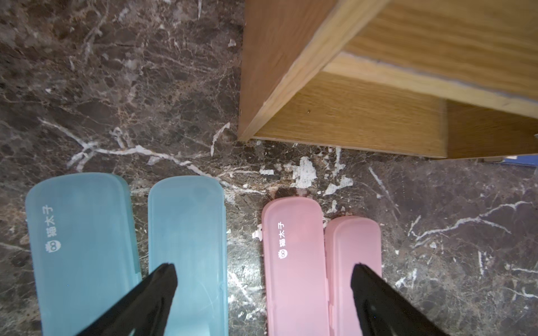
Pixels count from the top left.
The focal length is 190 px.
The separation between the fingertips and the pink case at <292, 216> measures 129 mm.
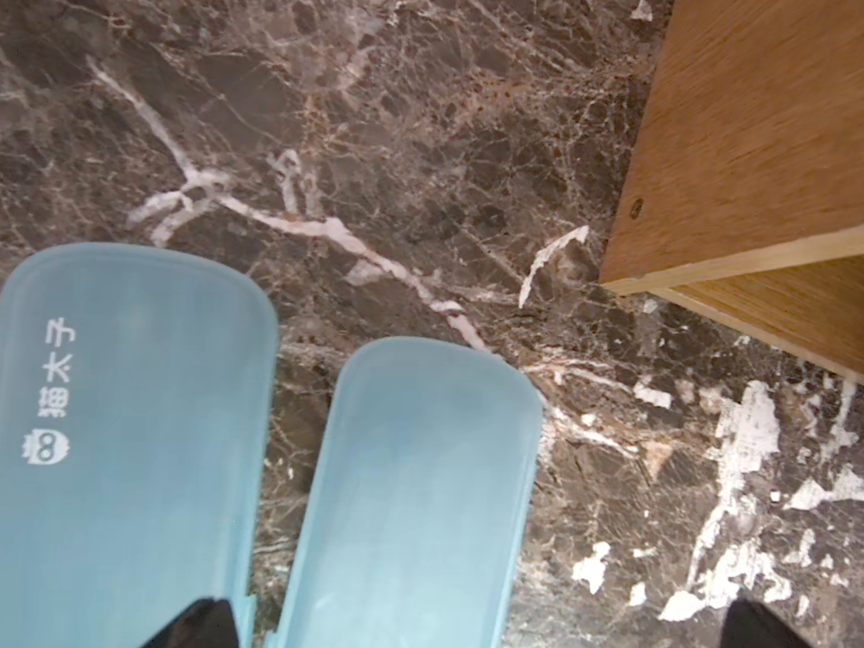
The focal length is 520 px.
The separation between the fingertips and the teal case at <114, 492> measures 119 mm.
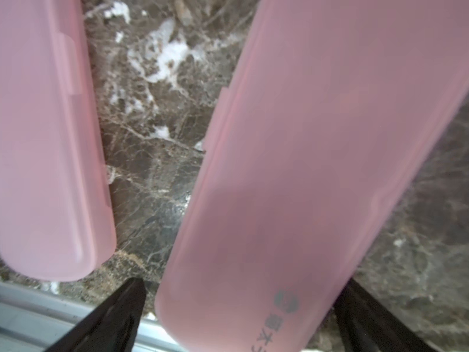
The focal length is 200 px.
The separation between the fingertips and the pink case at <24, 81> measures 139 mm.
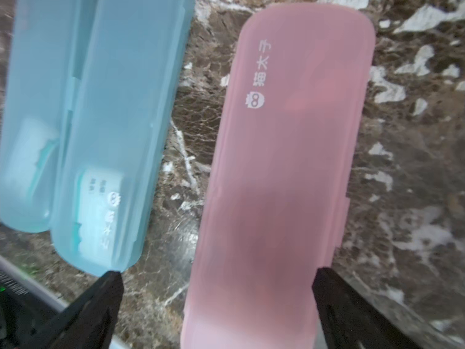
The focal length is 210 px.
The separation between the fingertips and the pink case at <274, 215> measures 46 mm.
